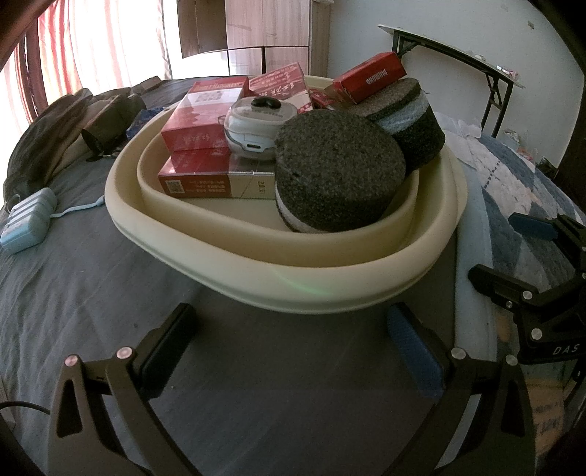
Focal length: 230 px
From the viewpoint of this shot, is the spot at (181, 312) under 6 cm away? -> No
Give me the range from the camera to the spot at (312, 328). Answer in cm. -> 11.5 cm
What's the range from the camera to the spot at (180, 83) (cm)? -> 38.4 cm
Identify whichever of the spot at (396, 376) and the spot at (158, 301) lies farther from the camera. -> The spot at (158, 301)
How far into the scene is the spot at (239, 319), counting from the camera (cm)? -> 11.7 cm
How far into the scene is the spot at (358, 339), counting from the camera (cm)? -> 11.1 cm
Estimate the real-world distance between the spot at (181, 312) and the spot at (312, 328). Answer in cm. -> 6.8 cm
